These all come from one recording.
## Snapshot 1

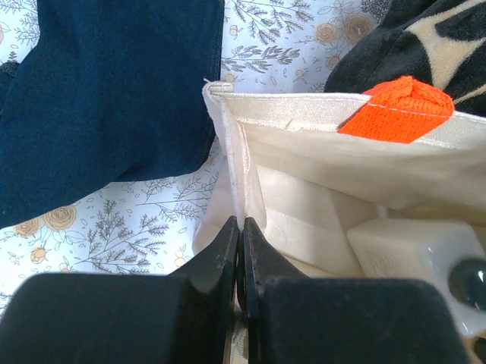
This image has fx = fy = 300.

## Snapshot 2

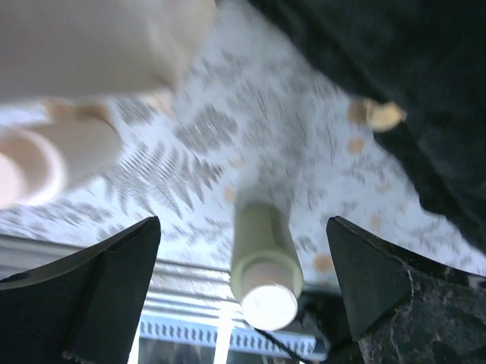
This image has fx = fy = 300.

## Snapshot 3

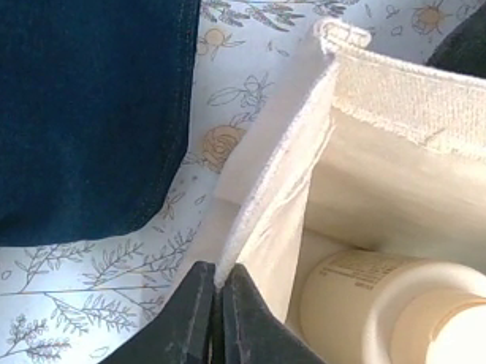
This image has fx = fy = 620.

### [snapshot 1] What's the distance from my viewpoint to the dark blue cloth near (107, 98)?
about 27.6 centimeters

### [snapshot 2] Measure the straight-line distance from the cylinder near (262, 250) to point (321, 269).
about 17.9 centimeters

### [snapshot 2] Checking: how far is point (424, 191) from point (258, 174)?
about 18.7 centimeters

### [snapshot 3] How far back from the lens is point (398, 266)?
about 26.3 centimeters

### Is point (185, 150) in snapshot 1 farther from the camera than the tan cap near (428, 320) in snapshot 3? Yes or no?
yes

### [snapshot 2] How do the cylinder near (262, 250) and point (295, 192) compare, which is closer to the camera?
the cylinder near (262, 250)

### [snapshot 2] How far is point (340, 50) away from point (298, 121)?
about 12.0 centimeters

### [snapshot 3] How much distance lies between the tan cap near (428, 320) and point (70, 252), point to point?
about 21.2 centimeters

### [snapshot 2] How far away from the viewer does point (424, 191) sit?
about 32.1 centimeters

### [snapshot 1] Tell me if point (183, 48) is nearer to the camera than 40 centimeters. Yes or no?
yes

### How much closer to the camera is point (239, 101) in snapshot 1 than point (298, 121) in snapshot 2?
21.7 centimeters

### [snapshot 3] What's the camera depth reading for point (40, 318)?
about 35.1 centimeters

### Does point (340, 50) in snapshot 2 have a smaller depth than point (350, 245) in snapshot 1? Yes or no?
yes

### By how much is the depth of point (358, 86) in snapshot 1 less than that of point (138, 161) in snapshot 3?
5.4 centimeters

